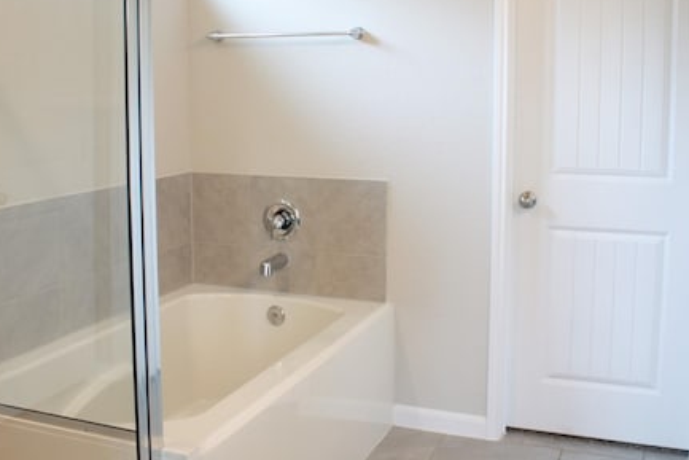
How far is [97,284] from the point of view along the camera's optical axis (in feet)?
7.35

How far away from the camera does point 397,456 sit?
308 cm

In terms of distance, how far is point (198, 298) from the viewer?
11.1 feet

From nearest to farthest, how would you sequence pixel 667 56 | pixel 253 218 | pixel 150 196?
pixel 150 196
pixel 667 56
pixel 253 218

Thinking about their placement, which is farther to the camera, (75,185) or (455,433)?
(455,433)

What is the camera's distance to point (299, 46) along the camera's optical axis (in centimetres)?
325

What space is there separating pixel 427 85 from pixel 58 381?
1634 mm

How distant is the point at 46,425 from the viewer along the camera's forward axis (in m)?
2.23

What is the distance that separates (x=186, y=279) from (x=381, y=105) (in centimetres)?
109

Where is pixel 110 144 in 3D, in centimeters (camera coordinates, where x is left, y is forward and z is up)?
(58, 214, 21)

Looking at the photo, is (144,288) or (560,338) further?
(560,338)

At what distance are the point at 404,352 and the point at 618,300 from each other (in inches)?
32.0

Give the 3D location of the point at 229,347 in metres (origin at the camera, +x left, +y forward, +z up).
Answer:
(0.45, 3.38, -0.46)

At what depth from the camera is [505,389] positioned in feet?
10.6

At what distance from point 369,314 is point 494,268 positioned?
48cm

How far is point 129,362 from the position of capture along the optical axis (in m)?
2.13

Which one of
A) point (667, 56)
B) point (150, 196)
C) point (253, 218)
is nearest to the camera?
point (150, 196)

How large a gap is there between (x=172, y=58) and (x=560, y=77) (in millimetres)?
1487

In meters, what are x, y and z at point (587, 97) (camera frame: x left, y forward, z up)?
(-0.85, 2.99, 0.46)

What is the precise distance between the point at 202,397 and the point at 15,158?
134 cm

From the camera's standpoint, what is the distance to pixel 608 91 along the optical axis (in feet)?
9.72

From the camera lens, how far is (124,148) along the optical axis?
6.76 feet
